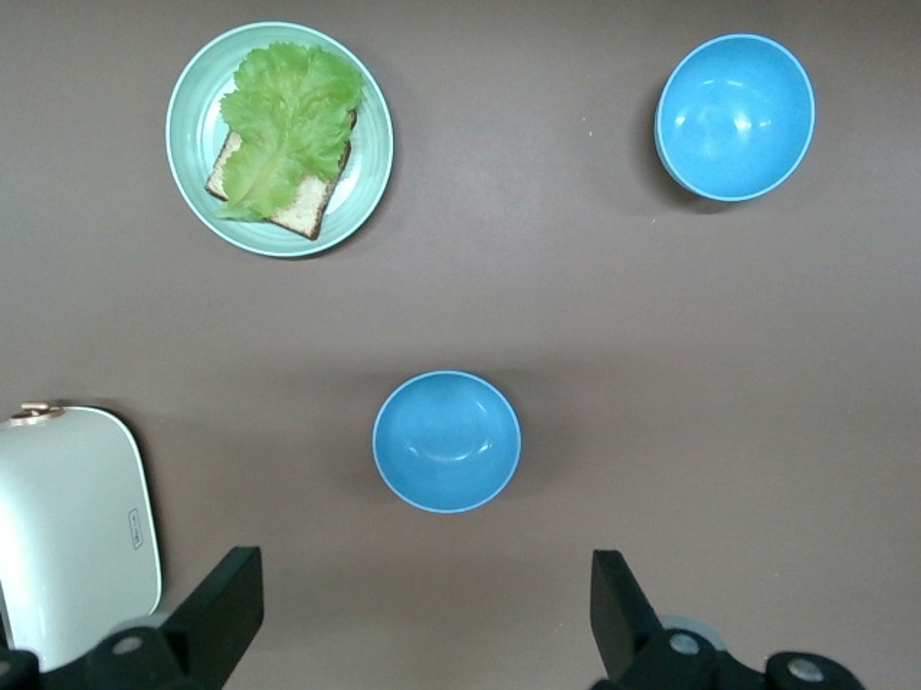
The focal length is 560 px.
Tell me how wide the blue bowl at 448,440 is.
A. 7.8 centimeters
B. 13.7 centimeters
B.
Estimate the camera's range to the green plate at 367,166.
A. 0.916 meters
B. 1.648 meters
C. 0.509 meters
C.
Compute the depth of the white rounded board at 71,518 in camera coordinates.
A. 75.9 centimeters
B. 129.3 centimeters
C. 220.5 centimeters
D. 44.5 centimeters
D.
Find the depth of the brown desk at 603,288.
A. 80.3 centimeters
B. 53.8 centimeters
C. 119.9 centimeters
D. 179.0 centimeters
B.
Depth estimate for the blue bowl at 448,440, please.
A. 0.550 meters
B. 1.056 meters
A.
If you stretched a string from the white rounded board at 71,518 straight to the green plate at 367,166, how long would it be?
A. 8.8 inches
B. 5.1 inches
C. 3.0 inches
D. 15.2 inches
D.
